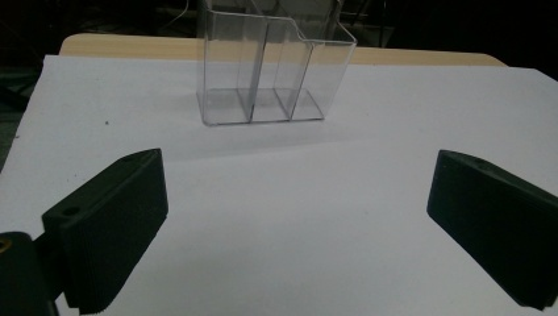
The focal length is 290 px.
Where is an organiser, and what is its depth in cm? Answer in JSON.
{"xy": [275, 49], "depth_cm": 22.0}
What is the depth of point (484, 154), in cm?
31.9
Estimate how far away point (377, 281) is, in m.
0.190
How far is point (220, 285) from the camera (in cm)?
16.9
